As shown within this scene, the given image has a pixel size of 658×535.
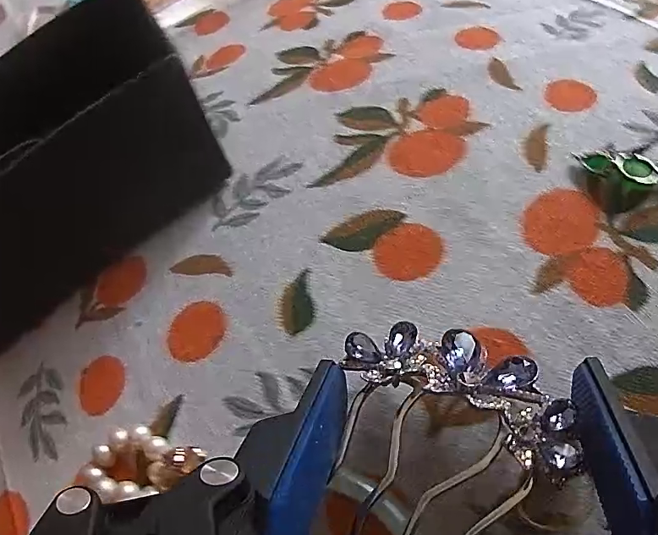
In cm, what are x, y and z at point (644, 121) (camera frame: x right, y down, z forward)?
(11.4, -5.4, 16.1)

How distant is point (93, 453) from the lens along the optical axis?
0.14 m

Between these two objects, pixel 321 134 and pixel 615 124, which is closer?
pixel 615 124

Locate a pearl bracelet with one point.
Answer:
(140, 460)

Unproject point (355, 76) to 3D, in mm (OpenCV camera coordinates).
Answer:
(9, -81, 213)

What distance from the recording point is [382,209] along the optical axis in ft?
0.55

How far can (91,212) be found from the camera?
16.7cm

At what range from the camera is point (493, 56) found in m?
0.20

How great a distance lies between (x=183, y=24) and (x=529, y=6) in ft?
0.66

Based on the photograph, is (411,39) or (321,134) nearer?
(321,134)

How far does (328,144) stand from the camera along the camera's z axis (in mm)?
191

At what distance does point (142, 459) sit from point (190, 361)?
0.03 meters

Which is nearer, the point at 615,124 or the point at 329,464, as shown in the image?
the point at 329,464

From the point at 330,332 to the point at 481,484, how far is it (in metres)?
0.06

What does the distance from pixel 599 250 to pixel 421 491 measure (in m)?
0.09

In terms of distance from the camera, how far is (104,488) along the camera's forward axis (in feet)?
0.41

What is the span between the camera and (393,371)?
12.0 centimetres

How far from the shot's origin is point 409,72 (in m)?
0.21
